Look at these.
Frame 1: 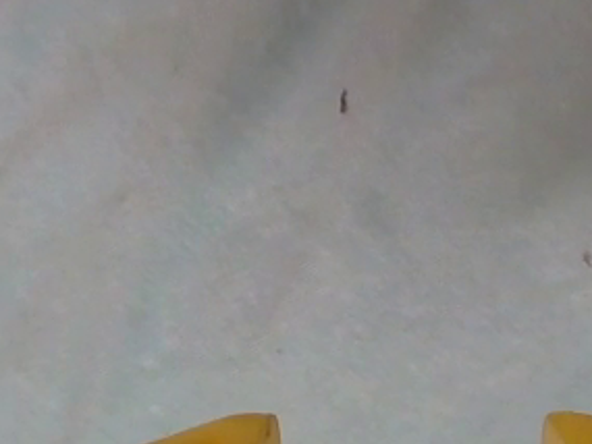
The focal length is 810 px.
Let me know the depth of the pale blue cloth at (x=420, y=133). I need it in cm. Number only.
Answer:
13.8
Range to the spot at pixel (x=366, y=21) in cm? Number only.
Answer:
13.3
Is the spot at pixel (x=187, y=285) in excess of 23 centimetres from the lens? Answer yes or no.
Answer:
No.
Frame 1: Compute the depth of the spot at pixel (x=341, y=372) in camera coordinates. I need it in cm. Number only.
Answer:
16.2
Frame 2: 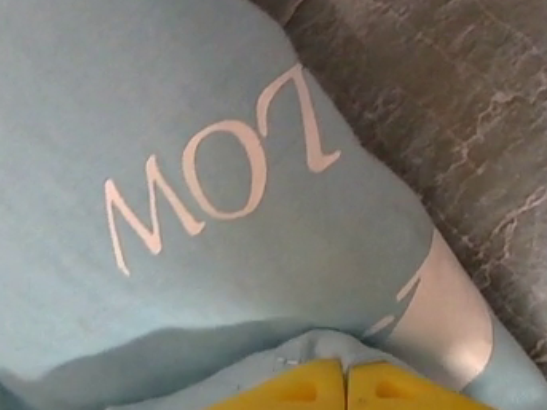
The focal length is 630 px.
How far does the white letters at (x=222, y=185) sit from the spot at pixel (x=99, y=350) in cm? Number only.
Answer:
4.8
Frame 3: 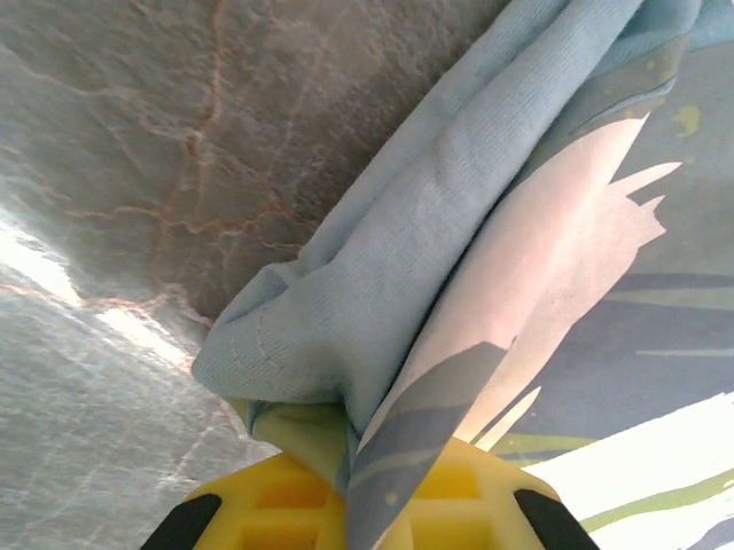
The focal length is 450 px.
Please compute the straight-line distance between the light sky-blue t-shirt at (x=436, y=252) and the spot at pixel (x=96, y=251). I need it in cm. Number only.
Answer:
5.5
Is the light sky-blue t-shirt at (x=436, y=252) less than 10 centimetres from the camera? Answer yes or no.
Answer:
Yes.
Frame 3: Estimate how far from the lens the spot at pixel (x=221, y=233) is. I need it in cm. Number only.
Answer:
7.9
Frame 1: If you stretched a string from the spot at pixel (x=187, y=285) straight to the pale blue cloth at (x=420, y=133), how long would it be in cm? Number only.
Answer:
5.6
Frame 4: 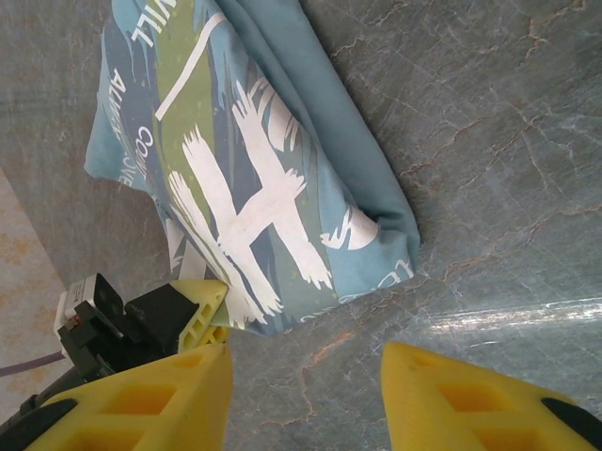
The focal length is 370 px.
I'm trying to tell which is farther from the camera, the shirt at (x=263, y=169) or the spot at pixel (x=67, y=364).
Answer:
spot at pixel (x=67, y=364)
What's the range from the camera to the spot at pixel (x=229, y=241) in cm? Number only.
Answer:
21.5
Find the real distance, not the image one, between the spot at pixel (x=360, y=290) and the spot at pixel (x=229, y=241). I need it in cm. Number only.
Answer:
8.3
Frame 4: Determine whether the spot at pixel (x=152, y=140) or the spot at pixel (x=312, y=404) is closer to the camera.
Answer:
spot at pixel (x=152, y=140)
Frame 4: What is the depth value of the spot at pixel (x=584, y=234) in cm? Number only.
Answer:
14.9
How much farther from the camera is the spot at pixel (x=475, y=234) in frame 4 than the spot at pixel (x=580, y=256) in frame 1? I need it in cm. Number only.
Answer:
3.6
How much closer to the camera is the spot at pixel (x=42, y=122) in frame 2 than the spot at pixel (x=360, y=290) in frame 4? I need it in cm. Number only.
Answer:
7.6
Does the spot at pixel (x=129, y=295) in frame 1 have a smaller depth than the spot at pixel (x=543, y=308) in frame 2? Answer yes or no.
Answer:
No.
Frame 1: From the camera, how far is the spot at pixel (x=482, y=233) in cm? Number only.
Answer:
14.2
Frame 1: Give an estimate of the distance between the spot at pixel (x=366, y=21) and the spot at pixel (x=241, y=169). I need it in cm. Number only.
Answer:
3.6
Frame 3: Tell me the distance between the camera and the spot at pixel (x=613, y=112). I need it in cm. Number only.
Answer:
6.6
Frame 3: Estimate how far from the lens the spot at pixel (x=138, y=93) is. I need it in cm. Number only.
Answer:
6.4
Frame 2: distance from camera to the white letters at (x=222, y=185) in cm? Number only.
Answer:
9.6
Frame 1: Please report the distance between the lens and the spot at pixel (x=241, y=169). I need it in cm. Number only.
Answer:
15.0
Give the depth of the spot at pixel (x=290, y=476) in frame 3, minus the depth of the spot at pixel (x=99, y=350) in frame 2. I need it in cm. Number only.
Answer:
-5.8
